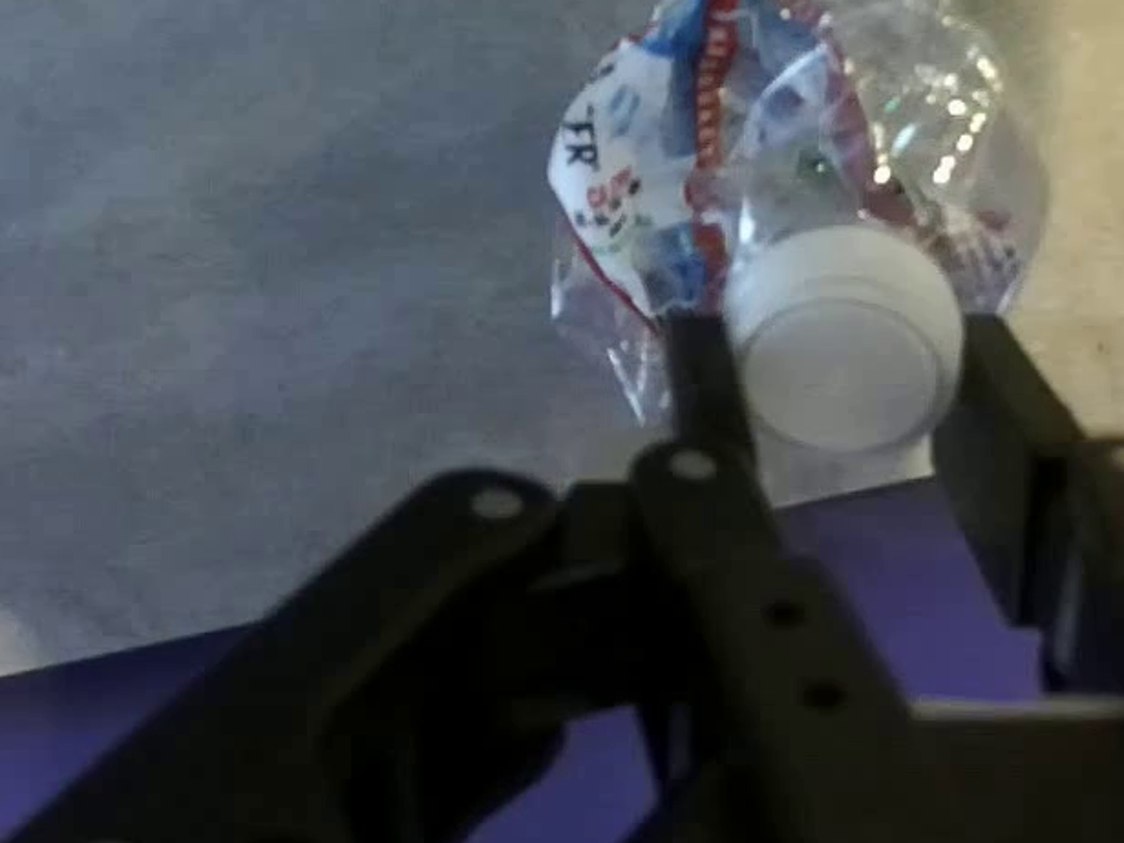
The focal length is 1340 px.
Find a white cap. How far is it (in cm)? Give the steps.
Position in the image: (841, 304)
Edge pixels: (821, 228), (876, 450)
Size in pixels = √((876 - 821)² + (450 - 228)²) = 229 px
Physical size ≈ 2.7 cm
Depth = focal length × physical size / size in pixels = 1340 × 2.7 / 229 = 15.8 cm
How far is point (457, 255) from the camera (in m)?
0.266
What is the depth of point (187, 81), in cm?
24.9
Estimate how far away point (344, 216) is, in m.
0.263
